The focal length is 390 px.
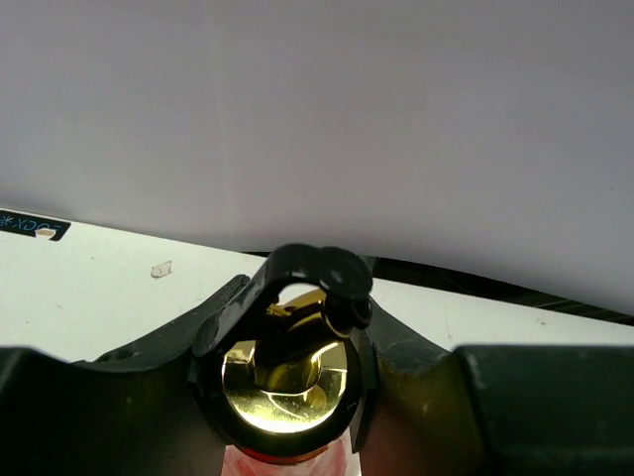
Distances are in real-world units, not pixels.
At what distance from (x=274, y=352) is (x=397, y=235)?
0.45m

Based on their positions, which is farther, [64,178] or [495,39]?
[64,178]

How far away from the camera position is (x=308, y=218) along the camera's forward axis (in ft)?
1.70

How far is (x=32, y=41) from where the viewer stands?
370 millimetres

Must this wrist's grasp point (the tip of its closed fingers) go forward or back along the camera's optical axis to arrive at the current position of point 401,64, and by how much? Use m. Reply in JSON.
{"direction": "forward", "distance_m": 0.191}

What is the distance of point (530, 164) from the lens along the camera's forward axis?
0.40 metres

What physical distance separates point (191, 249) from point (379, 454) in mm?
496

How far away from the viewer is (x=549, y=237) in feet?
1.53

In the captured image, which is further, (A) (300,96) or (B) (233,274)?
(B) (233,274)

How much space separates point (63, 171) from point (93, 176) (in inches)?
1.57

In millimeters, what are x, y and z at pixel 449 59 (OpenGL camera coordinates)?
(119, 155, -329)

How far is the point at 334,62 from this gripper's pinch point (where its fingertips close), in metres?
0.27

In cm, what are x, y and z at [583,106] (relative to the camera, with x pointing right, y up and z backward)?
(24.2, 11.9, -33.8)

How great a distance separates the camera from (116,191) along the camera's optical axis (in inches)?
20.19

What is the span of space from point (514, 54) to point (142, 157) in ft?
1.32

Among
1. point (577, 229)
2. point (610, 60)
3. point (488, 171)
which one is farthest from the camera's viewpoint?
point (577, 229)

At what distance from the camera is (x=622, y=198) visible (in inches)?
15.82

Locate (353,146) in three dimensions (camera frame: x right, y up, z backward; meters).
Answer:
(0.047, 0.103, -0.419)

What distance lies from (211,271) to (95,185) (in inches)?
7.47

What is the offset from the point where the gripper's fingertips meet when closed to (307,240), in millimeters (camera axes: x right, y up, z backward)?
(3, 18, -402)

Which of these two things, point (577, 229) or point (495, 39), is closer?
point (495, 39)

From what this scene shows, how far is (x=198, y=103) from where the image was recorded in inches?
15.84

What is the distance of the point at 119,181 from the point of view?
1.636ft

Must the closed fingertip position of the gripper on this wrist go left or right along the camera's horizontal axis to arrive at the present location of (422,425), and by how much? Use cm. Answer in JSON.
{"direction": "right", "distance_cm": 2.0}

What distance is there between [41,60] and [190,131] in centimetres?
15.6

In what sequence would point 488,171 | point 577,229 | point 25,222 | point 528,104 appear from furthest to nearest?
1. point 25,222
2. point 577,229
3. point 488,171
4. point 528,104

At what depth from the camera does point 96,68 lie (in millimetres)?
384
